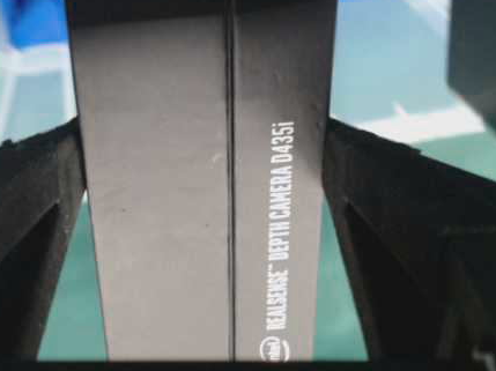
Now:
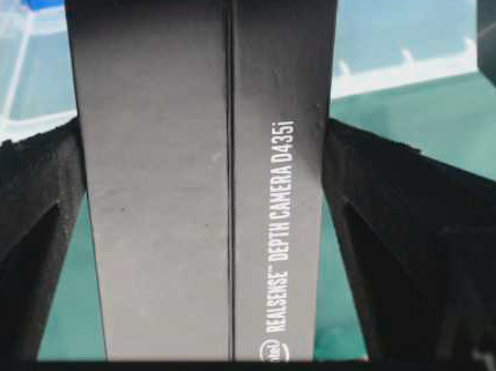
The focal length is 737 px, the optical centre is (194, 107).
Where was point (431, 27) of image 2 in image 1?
[422, 82]
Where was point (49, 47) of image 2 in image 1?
[36, 85]
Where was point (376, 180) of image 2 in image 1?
on the gripper
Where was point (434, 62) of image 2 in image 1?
[424, 120]
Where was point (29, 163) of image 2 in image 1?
on the gripper
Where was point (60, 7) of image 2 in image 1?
[48, 44]
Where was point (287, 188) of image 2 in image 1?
moved
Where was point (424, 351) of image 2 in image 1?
on the gripper
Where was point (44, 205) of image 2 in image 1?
on the gripper
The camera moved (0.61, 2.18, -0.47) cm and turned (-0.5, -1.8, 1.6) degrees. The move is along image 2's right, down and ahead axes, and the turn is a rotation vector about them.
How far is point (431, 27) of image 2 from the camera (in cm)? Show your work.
Match in image 1: (422, 82)
Lens distortion: small
Corrected for the turn = (422, 82) rotated by (0.5, 1.8, -1.6) degrees = (447, 69)
Shift in y = 69 - 27 = 42 px
Pixels from centre = 69 - 107 = -38 px
Depth = (focal length * move down - pixels from centre * move ahead) / shift = (737 * 2.18 - (-38) * (-0.47)) / 42 = (1606.66 - 17.86) / 42 = 1588.8 / 42 = 37.8 cm
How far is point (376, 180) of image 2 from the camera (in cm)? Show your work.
Match in image 1: it moves with the camera, so can't triangulate
Depth by eye ≈ 12.3 cm
